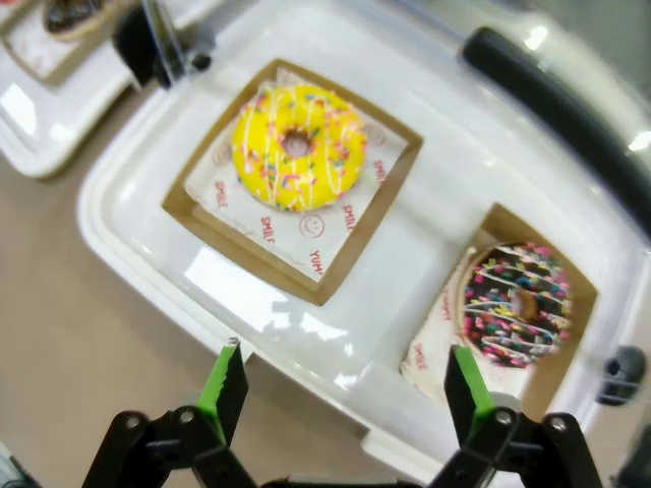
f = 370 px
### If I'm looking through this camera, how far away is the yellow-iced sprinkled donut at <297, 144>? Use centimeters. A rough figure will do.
Roughly 26 centimeters

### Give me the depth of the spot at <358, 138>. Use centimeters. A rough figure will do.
Roughly 24 centimeters

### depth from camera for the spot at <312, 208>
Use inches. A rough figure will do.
Roughly 10 inches

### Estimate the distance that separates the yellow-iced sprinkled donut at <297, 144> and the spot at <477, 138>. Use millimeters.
Roughly 154 millimeters

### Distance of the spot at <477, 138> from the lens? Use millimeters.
Roughly 287 millimeters

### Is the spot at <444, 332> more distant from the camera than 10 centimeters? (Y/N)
Y

